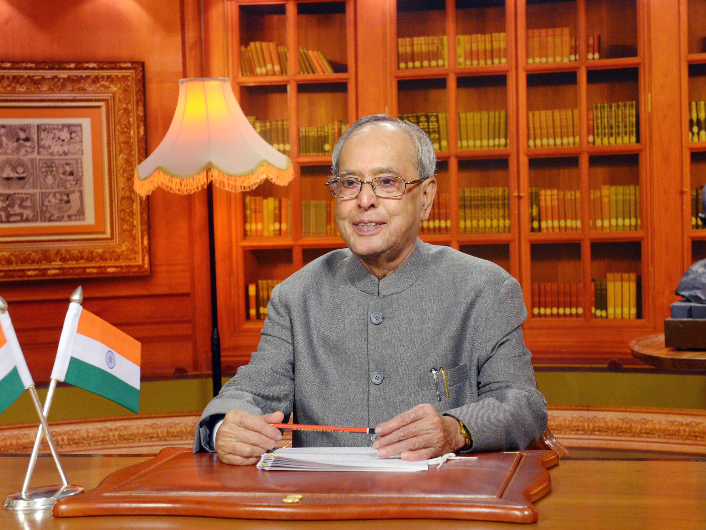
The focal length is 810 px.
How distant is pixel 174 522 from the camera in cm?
119

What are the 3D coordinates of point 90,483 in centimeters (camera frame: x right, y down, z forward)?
(-47, 39, 148)

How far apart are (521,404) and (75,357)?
847mm

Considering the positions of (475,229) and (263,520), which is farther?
(475,229)

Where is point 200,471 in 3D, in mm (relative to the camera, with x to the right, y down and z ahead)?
(-263, 355, 1410)

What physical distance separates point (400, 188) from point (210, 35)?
331 centimetres

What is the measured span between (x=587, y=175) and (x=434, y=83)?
1036 millimetres

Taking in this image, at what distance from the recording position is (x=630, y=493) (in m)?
1.26

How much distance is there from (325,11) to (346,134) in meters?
3.22

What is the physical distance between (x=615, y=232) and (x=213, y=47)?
2519 mm

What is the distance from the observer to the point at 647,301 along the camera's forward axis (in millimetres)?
4417

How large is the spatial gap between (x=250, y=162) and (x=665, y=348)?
2008mm

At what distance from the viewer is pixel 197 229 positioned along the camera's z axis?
4.73m

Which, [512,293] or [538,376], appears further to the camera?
[538,376]

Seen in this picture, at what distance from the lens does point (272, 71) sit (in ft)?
15.6

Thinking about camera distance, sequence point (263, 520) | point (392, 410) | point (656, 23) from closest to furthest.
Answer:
point (263, 520) < point (392, 410) < point (656, 23)

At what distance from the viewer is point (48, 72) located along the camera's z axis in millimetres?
4591

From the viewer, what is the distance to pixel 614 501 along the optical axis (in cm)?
122

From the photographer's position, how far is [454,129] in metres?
4.65

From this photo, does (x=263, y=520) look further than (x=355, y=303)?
No

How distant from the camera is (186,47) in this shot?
4727 millimetres

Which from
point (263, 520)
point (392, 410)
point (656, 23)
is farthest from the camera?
point (656, 23)

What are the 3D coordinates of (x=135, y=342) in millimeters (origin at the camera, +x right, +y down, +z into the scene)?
(-426, 152, 1620)
